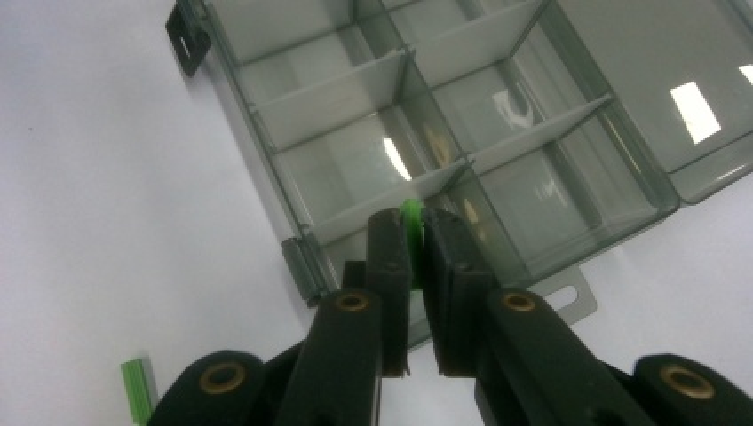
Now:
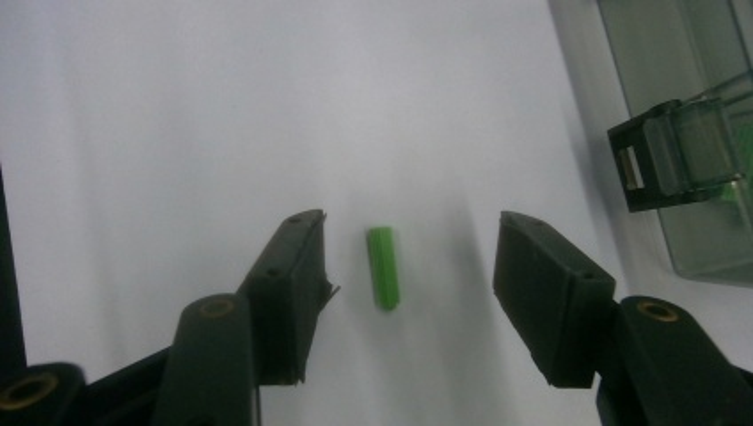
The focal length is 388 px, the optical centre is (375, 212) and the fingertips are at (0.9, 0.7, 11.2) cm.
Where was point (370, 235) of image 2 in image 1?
[123, 368]
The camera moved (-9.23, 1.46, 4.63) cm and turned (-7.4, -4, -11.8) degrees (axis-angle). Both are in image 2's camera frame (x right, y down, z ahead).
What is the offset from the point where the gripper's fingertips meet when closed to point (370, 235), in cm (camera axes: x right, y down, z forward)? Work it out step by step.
Same point in image 1: (123, 368)
Lens distortion: small
Without the rotation = (123, 368) rotated by (7.4, 4, 11.8) degrees = (148, 260)
Parallax in x = 148 - 370 = -222 px
Pixels from centre = 148 - 375 = -227 px
Depth = (focal length * move right - pixels from centre * move ahead) / parallax = (388 * (-9.23) - (-227) * 4.63) / (-222) = (-3581.24 - (-1051.01)) / (-222) = -2530.23 / (-222) = 11.4 cm
Right of the camera = (x - centre x) * depth / focal length = (370 - 375) * 11.4 / 388 = -0.1 cm
Down from the camera = (y - centre y) * depth / focal length = (235 - 212) * 11.4 / 388 = 0.7 cm
From the fingertips = (right, down, depth) - fingertips = (-0.1, 0.7, 11.4) - (0.9, 0.7, 11.2) = (-1.0, 0.0, 0.2) cm
Between the fingers? yes
